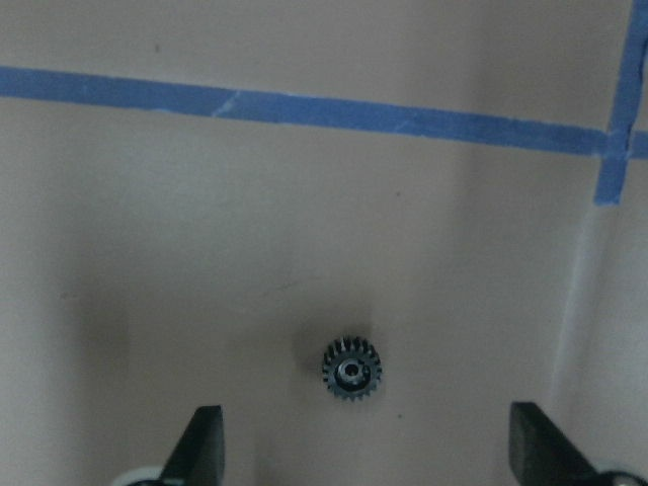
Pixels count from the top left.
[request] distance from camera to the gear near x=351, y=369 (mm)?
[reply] 175 mm
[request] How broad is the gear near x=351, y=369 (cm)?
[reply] 2.2 cm
